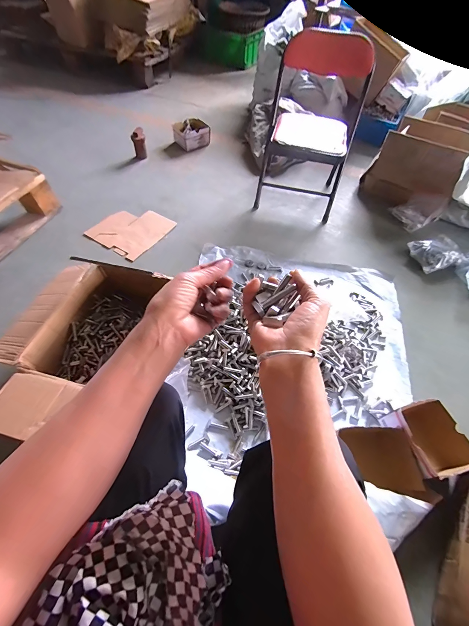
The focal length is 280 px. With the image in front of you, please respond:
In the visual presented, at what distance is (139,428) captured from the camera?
10.44 inches

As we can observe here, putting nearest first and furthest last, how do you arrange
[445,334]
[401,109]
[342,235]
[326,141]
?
[445,334]
[326,141]
[342,235]
[401,109]

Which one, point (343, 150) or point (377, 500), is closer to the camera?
point (377, 500)

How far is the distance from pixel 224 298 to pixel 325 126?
3.961 feet

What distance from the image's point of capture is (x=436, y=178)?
113.9cm

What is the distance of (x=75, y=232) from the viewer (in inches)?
42.84

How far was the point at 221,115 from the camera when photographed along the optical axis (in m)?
1.789

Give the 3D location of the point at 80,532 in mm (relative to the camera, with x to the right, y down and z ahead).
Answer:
(-136, 194, 245)

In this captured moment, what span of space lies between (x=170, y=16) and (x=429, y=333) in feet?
8.467

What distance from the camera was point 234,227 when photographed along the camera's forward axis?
1160 millimetres

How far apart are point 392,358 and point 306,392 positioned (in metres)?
0.716

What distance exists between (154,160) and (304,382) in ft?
5.055

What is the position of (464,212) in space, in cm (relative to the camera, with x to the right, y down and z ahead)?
(98.0, -42.7, 117.8)

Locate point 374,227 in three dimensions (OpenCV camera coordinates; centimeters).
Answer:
(62.8, -38.1, 123.6)

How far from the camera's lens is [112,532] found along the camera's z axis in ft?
0.810

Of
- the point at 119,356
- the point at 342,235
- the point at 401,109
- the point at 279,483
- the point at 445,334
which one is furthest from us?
the point at 401,109

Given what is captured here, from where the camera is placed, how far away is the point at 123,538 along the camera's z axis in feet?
0.811

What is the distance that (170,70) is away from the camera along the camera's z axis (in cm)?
209.0

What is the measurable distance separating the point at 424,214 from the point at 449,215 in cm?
9.7

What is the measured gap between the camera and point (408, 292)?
1.008 metres

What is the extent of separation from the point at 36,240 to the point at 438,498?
1.432 meters

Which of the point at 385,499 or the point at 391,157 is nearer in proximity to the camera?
the point at 385,499

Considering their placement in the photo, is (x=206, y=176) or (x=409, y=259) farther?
(x=206, y=176)
